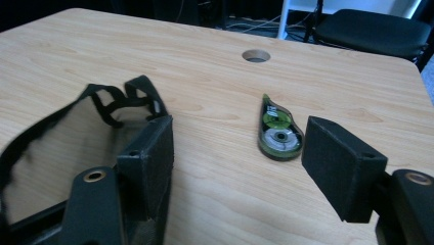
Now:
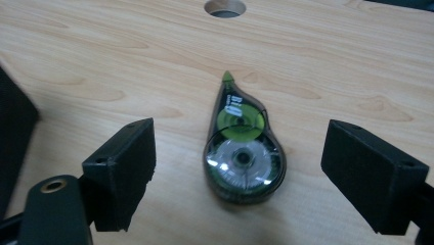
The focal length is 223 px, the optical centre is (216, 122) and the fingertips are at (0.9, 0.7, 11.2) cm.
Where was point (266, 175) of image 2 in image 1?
[294, 143]
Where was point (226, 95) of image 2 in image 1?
[266, 105]
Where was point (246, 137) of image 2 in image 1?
[281, 126]
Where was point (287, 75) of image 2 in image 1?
[301, 96]
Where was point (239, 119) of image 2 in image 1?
[276, 118]
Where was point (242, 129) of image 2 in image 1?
[278, 122]
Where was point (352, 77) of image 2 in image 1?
[344, 97]
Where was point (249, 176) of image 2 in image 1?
[285, 144]
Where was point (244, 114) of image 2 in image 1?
[278, 115]
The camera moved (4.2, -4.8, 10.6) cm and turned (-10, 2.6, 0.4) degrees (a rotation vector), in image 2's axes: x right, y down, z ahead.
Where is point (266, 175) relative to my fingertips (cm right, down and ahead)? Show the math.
Same point in image 1: (294, 143)
Lens distortion: small
With the camera's turn undone = (294, 143) rotated by (10, -2.6, -0.4) degrees = (283, 103)
Parallax in y = 103 - 175 = -72 px
Pixels from centre = 103 - 122 = -19 px
Depth = (focal length * move down - pixels from centre * move ahead) / parallax = (223 * (-4.8) - (-19) * 10.6) / (-72) = (-1070.4 - (-201.4)) / (-72) = -869 / (-72) = 12.1 cm
Right of the camera = (x - centre x) * depth / focal length = (266 - 216) * 12.1 / 223 = 2.7 cm
Down from the camera = (y - centre y) * depth / focal length = (175 - 122) * 12.1 / 223 = 2.9 cm
Offset = (right, down, depth) - fingertips = (2.7, 2.9, 12.1) - (0.9, 0.7, 11.2) = (1.8, 2.2, 0.9) cm
Between the fingers? no
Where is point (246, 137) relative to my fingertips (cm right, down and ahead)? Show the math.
Same point in image 1: (281, 126)
Lens distortion: small
With the camera's turn undone = (281, 126) rotated by (10, -2.6, -0.4) degrees = (271, 87)
Parallax in y = 87 - 137 = -50 px
Pixels from centre = 87 - 122 = -35 px
Depth = (focal length * move down - pixels from centre * move ahead) / parallax = (223 * (-4.8) - (-35) * 10.6) / (-50) = (-1070.4 - (-371)) / (-50) = -699.4 / (-50) = 14.0 cm
Right of the camera = (x - centre x) * depth / focal length = (246 - 216) * 14.0 / 223 = 1.9 cm
Down from the camera = (y - centre y) * depth / focal length = (137 - 122) * 14.0 / 223 = 0.9 cm
Offset = (right, down, depth) - fingertips = (1.9, 0.9, 14.0) - (0.9, 0.7, 11.2) = (1.0, 0.2, 2.8) cm
Between the fingers? no
